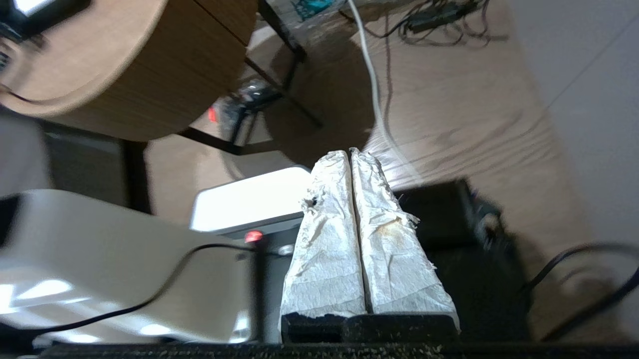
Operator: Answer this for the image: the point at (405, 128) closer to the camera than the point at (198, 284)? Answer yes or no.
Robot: No
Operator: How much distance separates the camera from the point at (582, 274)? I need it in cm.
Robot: Approximately 63.5 centimetres
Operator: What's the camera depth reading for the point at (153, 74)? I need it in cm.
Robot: Approximately 39.0 centimetres
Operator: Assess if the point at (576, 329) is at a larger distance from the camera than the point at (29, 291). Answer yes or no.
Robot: Yes
